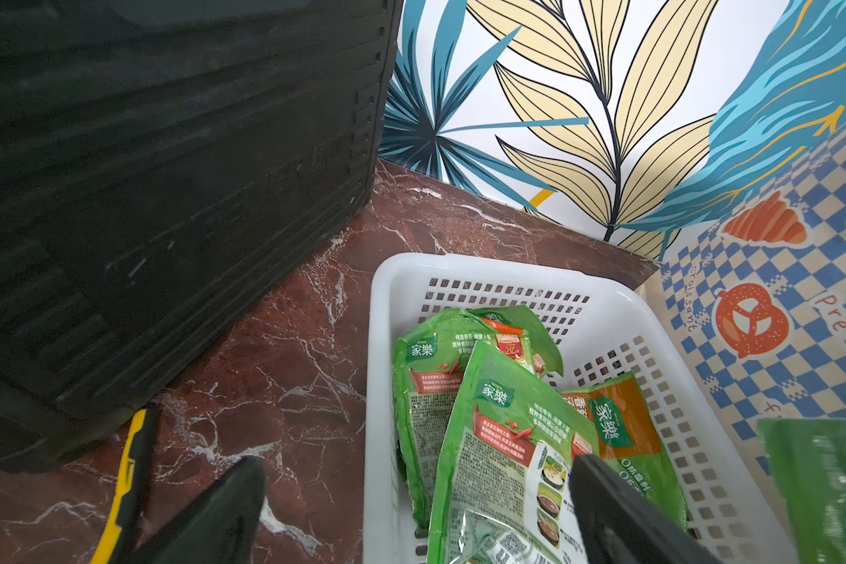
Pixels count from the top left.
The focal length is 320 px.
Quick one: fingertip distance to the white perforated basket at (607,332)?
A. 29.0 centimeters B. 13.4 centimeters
A
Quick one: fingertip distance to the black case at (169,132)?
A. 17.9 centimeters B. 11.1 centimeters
A
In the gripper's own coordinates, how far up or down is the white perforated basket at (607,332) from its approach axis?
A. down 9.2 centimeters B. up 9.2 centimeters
A
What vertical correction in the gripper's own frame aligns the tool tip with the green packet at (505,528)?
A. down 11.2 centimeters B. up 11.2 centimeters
A
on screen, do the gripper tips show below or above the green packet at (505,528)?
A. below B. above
B
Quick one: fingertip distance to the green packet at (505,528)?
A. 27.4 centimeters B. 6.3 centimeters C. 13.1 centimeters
C
